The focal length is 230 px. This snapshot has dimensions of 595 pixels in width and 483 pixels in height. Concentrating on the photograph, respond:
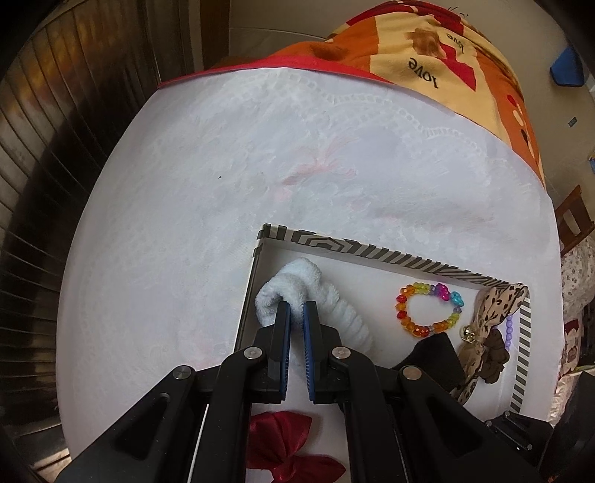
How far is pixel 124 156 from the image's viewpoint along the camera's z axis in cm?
17.0

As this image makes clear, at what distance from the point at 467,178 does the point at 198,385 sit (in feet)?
0.984

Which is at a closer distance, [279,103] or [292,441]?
[292,441]

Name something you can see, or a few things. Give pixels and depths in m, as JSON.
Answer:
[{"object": "white fluffy scrunchie", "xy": [324, 297], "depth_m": 0.131}, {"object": "white cloth", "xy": [223, 186], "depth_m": 0.182}, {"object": "striped tray", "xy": [372, 253], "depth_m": 0.157}]

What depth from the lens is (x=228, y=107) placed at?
0.600ft

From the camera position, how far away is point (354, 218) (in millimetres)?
195

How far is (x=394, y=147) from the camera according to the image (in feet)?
0.639

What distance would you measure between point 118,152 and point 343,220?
0.795ft

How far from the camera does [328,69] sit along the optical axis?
18.1 centimetres

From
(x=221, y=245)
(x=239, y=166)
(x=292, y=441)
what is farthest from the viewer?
(x=239, y=166)

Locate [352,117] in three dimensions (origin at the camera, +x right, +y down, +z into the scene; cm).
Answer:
(5.3, -12.7, 18.9)

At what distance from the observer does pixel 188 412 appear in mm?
52

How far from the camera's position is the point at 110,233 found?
150 millimetres

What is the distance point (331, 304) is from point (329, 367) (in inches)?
2.26

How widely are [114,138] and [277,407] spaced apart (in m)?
0.417

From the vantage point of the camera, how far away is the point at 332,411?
138mm

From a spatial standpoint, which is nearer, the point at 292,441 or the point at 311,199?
the point at 292,441

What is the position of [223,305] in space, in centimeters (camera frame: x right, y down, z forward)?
(-5.3, 4.0, 15.4)
